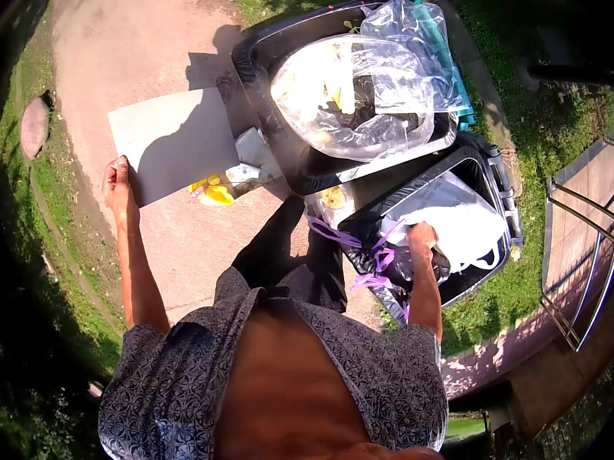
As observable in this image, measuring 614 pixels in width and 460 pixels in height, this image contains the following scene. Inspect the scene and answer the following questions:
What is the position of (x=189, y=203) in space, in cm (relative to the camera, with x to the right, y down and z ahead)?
(-80.3, -18.1, 147.2)

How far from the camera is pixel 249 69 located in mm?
487

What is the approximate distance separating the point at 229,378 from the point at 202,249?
5.125 feet

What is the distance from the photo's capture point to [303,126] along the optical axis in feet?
1.814

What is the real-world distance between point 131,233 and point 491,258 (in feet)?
2.933

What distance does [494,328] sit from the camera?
1762 millimetres

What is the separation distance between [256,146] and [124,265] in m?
1.082

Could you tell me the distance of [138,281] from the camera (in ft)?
1.164

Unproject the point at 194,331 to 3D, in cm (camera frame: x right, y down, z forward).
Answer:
(-15.2, 13.9, 27.5)

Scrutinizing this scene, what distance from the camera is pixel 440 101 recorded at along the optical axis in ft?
1.516

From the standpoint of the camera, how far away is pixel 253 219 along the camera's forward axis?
1496mm

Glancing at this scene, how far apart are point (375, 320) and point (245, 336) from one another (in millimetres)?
1739

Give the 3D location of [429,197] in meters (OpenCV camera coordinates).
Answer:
(0.322, -0.084, 0.555)

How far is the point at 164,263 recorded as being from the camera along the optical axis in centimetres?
173.0

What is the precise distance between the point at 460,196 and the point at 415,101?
0.916 ft

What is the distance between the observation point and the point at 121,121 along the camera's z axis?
1.119ft

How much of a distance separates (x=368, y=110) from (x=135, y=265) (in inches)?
25.70

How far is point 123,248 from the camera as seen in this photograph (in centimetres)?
35.4
